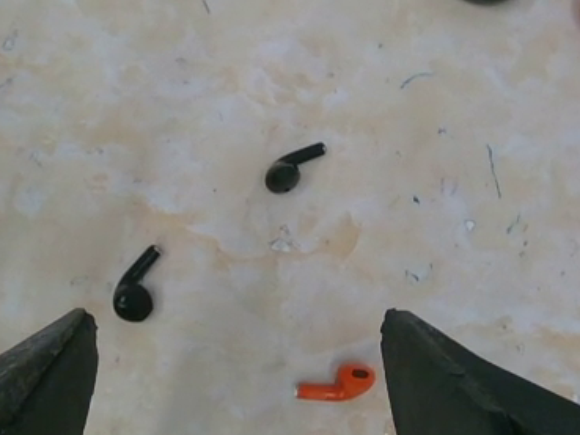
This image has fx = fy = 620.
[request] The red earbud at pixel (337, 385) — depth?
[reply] 25 cm
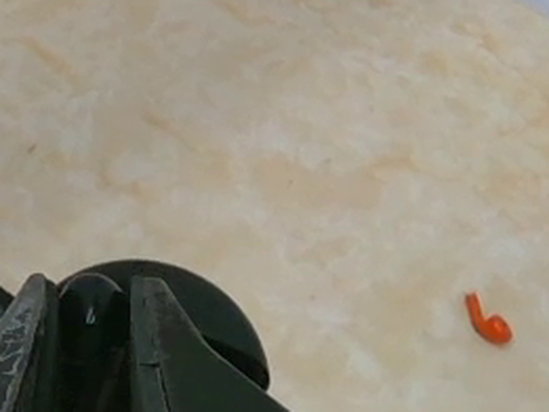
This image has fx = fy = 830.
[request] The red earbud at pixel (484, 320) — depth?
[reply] 48 cm
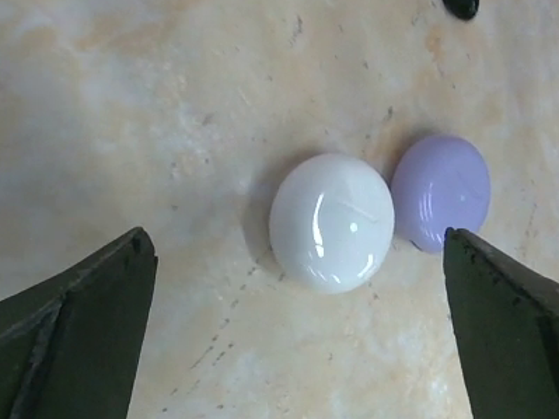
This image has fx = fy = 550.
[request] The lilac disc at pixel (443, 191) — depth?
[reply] 21 cm
